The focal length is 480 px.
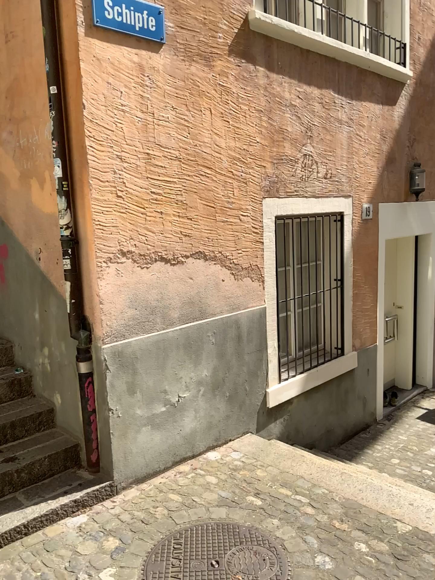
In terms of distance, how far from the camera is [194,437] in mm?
3518

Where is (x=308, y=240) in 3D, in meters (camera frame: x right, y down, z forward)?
(0.89, -0.48, 4.77)

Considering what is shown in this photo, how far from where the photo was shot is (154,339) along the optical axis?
10.4ft

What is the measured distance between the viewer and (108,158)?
9.25 ft

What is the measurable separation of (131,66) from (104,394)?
6.52ft

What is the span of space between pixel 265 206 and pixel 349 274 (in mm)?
1479

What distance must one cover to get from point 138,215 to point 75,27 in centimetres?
109

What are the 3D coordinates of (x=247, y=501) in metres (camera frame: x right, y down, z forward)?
(0.17, 1.28, 2.90)

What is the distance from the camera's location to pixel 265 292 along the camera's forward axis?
3.92 metres

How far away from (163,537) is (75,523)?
0.53m

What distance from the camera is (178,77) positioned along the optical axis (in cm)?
314

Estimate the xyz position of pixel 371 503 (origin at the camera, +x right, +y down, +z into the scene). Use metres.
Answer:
(0.89, 1.25, 2.80)

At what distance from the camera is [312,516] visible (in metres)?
2.73

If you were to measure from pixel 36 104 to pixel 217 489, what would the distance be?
2.71 m

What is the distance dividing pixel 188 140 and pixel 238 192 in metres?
0.59

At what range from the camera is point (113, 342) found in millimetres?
2938

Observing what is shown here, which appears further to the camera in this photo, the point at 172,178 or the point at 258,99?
the point at 258,99

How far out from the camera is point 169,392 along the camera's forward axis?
332 cm

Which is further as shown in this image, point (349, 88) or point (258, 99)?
point (349, 88)

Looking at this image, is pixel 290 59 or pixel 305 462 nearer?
pixel 305 462

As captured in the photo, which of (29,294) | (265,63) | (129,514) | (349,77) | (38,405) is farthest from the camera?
(349,77)

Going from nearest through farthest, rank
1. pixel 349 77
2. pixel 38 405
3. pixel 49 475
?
pixel 49 475 → pixel 38 405 → pixel 349 77

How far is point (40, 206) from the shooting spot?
321 centimetres
